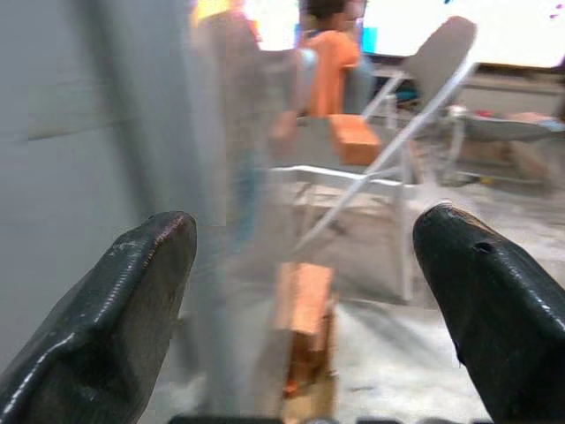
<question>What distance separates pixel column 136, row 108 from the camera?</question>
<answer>Around 0.157 m.</answer>
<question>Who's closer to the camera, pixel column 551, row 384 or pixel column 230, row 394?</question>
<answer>That's pixel column 551, row 384.</answer>
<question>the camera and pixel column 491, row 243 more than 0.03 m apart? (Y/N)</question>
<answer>Y.</answer>
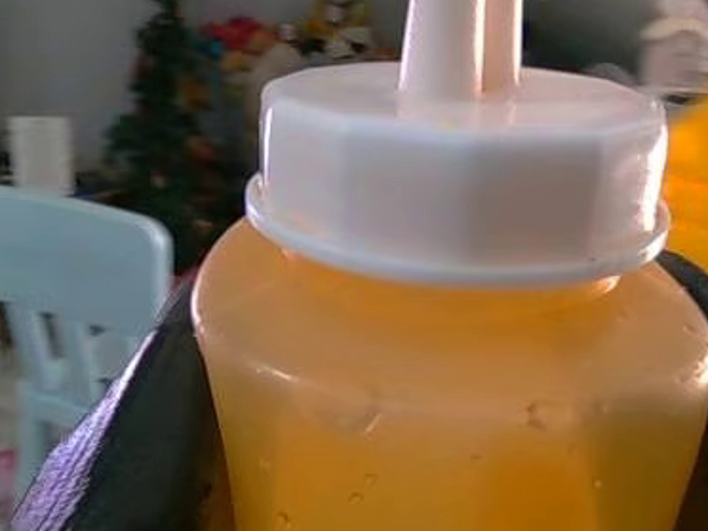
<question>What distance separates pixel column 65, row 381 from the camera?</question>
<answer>Around 1.148 m.</answer>
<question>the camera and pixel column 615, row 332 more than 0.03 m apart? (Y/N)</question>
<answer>Y.</answer>
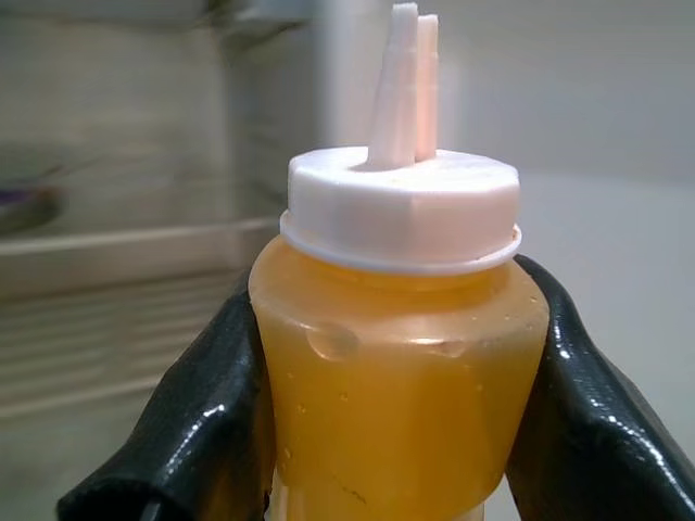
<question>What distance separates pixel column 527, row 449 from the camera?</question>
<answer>Around 0.068 m.</answer>
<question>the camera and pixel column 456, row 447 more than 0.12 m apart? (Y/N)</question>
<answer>N.</answer>
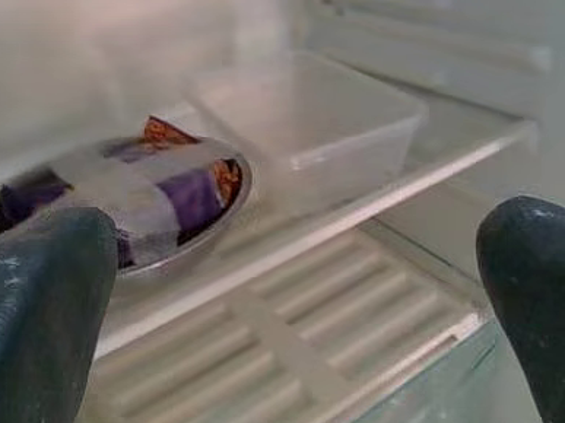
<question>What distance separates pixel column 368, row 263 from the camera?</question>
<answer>Around 0.540 m.</answer>
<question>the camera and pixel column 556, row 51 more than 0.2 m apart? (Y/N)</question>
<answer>Y.</answer>
